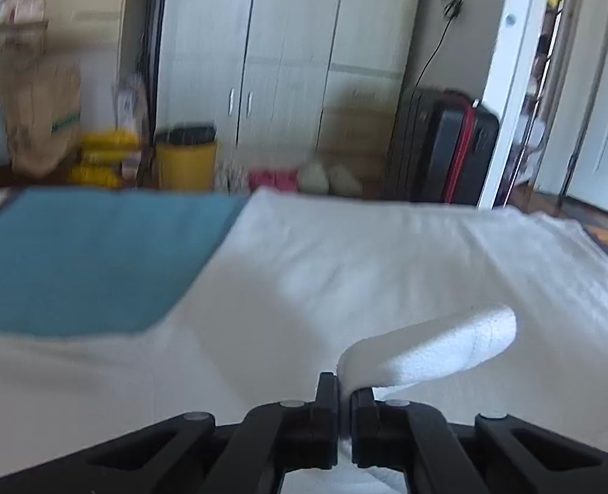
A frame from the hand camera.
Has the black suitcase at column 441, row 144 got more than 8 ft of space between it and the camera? no
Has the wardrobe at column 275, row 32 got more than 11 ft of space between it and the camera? no
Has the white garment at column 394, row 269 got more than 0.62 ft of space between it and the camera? yes
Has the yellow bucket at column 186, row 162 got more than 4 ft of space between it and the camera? yes
